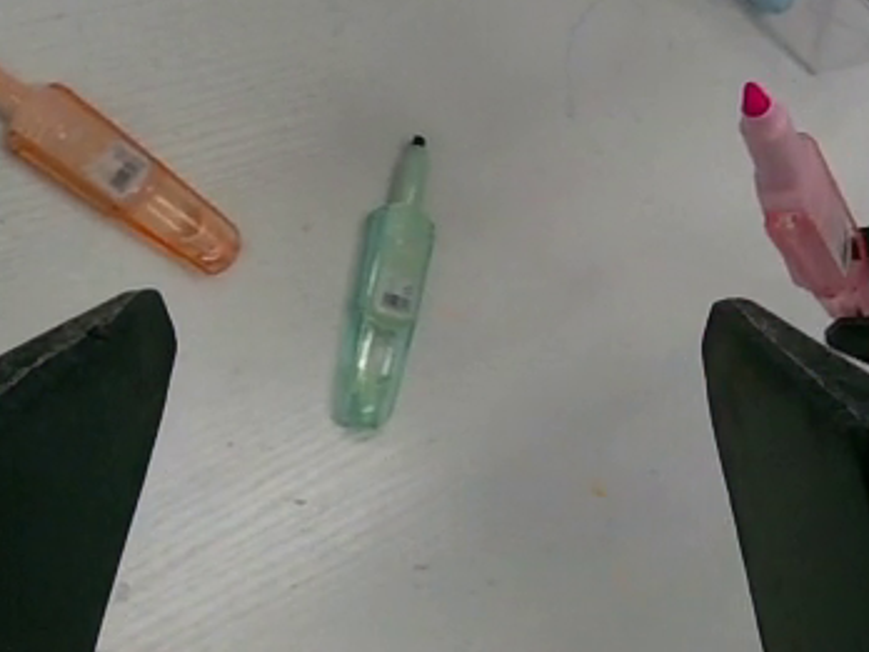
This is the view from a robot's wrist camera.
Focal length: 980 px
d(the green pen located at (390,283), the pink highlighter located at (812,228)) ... 18.7 centimetres
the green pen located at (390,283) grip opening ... 2.6 centimetres
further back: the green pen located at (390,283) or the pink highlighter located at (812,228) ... the green pen
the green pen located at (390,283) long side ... 11.6 centimetres
